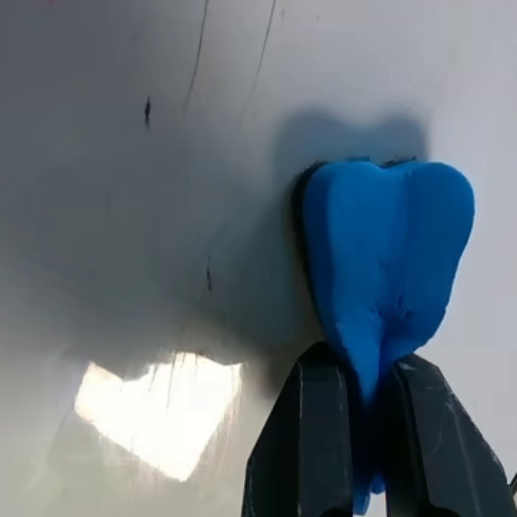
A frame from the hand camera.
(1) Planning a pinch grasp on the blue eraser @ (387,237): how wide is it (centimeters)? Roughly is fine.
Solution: About 3 cm across.
